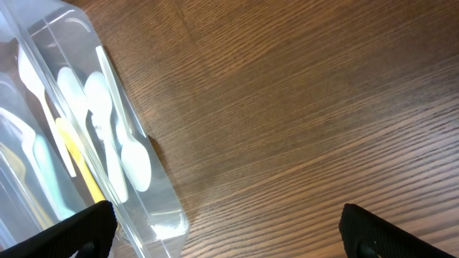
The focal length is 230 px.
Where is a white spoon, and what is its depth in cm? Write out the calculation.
Pixel: (96, 90)
Edges: (91, 74), (127, 199)
Span in pixels = √((127 − 91)² + (199 − 74)²) = 130 px
Real span ≈ 15.7 cm
Depth = focal length × real span ÷ span in pixels = 230 × 15.7 ÷ 130 = 27.8 cm
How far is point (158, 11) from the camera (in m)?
0.23
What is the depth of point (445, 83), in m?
0.21
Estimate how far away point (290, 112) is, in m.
0.24
